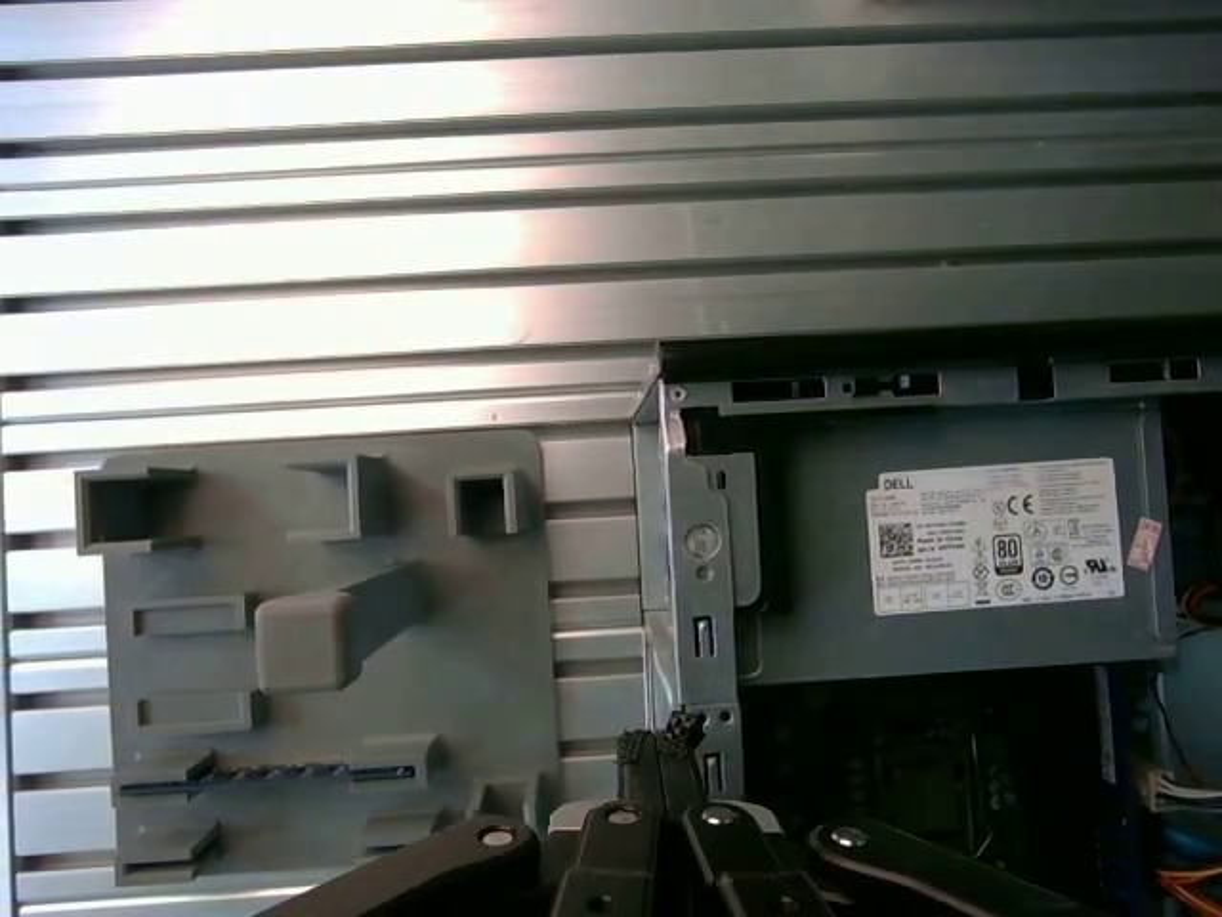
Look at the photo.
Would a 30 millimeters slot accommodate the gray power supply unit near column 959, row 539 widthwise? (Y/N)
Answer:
N
